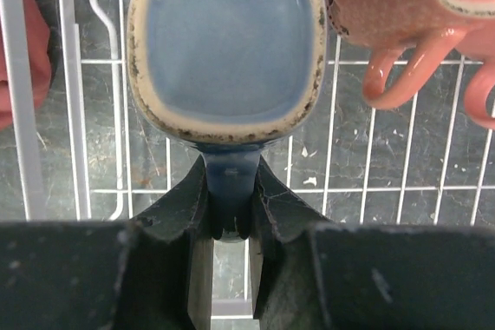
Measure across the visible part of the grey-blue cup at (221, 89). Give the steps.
Actual span ≈ 4.0 cm
Endpoints: (132, 89), (319, 89)
Apparent span = 319 - 132 = 187 px
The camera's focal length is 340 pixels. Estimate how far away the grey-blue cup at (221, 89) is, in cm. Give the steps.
Depth = focal length · actual span / apparent span = 340 · 4.0 / 187 = 7.3 cm
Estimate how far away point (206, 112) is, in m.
0.07
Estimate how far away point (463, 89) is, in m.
0.26
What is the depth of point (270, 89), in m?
0.07
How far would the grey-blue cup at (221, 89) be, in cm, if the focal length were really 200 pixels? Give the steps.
Depth = focal length · actual span / apparent span = 200 · 4.0 / 187 = 4.3 cm
